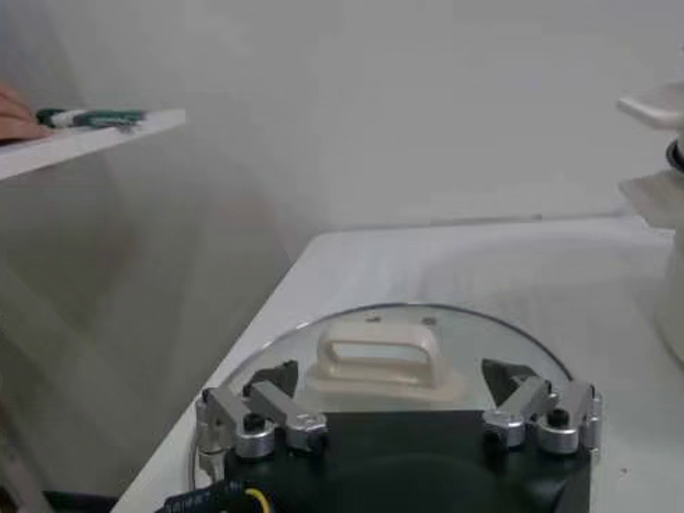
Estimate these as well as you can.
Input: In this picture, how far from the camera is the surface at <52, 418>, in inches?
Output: ~41.9 inches
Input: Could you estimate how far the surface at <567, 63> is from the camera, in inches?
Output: ~21.2 inches
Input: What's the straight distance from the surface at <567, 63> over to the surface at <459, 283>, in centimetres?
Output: ~30.6 centimetres
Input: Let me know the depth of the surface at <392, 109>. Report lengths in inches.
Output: ~24.2 inches
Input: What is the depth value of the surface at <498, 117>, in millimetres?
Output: ~584 millimetres
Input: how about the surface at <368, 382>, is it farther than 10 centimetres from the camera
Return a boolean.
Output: true
